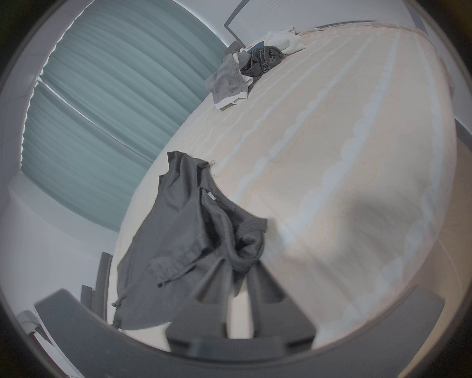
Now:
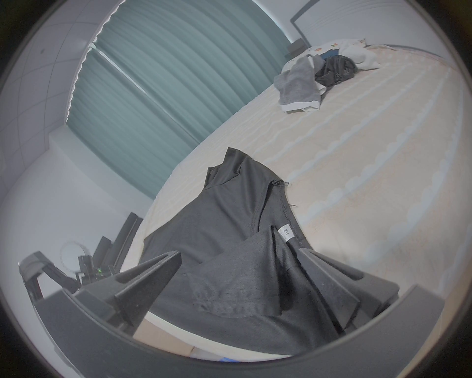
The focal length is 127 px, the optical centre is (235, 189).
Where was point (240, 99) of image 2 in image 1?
[185, 110]
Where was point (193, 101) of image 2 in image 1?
[139, 120]
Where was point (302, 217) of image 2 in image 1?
[233, 195]
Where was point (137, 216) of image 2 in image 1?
[109, 254]
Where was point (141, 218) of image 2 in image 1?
[113, 254]
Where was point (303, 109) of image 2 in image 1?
[233, 102]
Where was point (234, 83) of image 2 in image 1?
[177, 95]
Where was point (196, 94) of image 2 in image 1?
[141, 112]
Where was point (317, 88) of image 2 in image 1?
[243, 80]
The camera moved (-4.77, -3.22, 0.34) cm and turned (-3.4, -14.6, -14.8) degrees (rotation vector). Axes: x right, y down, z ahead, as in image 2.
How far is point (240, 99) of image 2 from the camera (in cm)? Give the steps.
In image 1: (185, 110)
Lens distortion: too large to triangulate
Depth ≈ 132.1 cm
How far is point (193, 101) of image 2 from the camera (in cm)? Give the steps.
In image 1: (139, 120)
Lens distortion: too large to triangulate
Depth ≈ 130.3 cm
